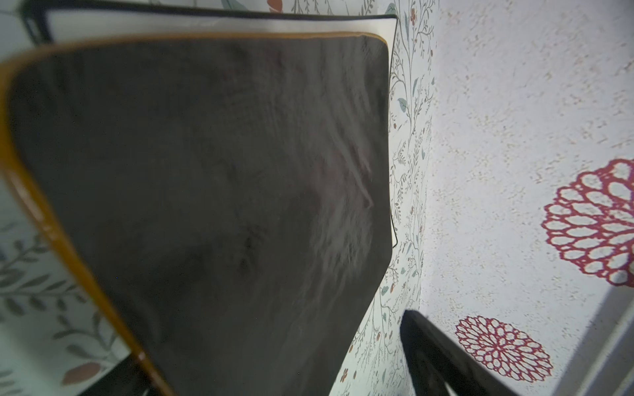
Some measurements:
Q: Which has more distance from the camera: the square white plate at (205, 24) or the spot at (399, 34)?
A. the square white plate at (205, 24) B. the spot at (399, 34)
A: B
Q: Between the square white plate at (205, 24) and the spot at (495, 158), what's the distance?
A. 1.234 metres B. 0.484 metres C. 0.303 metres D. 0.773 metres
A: B
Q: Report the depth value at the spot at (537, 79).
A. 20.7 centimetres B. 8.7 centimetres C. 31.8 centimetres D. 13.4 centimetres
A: C
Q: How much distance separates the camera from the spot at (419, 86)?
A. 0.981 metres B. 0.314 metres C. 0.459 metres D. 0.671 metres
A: B
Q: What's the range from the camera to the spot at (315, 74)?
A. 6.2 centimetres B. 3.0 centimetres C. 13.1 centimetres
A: C
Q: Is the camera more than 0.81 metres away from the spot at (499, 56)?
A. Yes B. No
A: B
